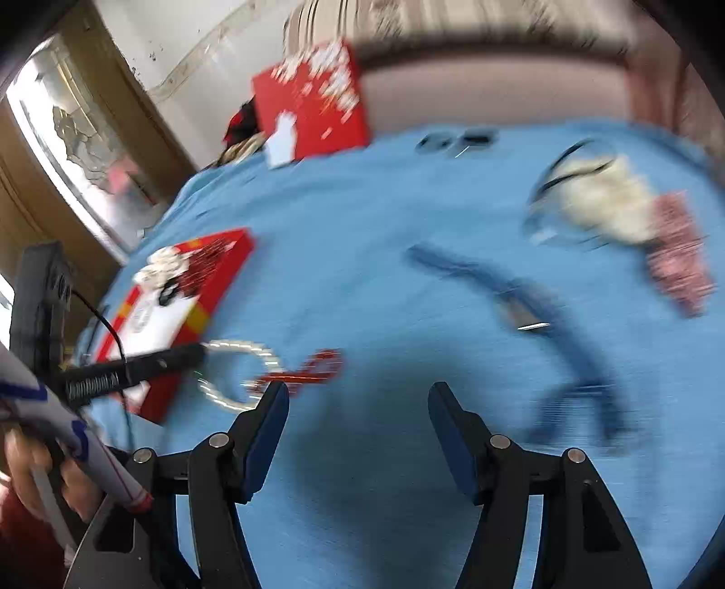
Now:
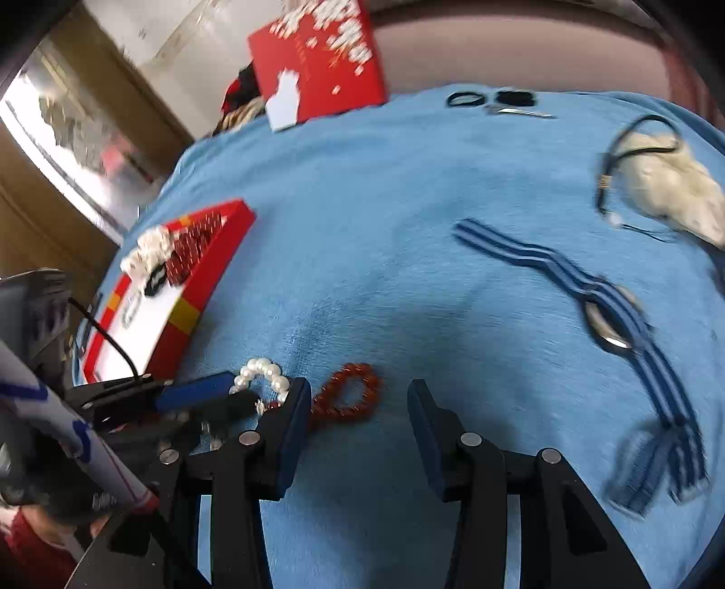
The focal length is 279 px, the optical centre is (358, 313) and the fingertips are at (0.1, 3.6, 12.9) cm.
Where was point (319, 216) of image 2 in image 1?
[308, 244]
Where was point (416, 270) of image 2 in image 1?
[377, 281]
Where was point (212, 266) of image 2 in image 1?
[219, 283]
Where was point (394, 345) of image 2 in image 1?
[356, 334]
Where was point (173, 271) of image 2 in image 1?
[185, 284]
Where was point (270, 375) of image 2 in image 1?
[266, 357]
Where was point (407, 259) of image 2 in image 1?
[371, 274]
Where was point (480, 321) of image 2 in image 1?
[421, 316]
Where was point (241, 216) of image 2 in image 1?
[246, 243]
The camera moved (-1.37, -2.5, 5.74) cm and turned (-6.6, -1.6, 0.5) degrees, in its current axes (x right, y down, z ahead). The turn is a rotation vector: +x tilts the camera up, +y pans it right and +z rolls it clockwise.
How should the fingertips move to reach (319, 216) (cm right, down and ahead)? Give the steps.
Same point in image 1: (308, 244)
Lens distortion: small
Corrected for the turn = (308, 244) rotated by (6.6, 1.6, -0.5) degrees = (314, 210)
Shift in y = 210 − 216 = -6 px, too small to triangulate
Depth ≈ 22.9 cm
Right of the camera ≈ -3.4 cm
Down from the camera ≈ -8.3 cm
Offset = (right, down, depth) − fingertips = (-3.4, -8.3, 22.9) − (0.1, 3.6, 12.9) = (-3.5, -11.9, 10.0) cm
Between the fingers? no
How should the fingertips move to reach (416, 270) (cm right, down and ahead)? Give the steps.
Same point in image 1: (377, 281)
Lens distortion: small
Corrected for the turn = (377, 281) rotated by (6.6, 1.6, -0.5) degrees = (385, 248)
Shift in x = 385 − 416 = -31 px
Pixels from centre = 385 − 358 = 27 px
Depth = (focal length × move right − pixels from centre × move ahead) ÷ shift = (279 × (-1.37) − 27 × 5.74) ÷ (-31) = (-382.23 − 154.98) ÷ (-31) = -537.21 ÷ (-31) = 17.3 cm
Right of the camera = (x − centre x) × depth ÷ focal length = (416 − 358) × 17.3 ÷ 279 = 3.6 cm
Down from the camera = (y − centre y) × depth ÷ focal length = (270 − 313) × 17.3 ÷ 279 = -2.7 cm
Offset = (right, down, depth) − fingertips = (3.6, -2.7, 17.3) − (0.1, 3.6, 12.9) = (3.5, -6.3, 4.4) cm
Between the fingers? no
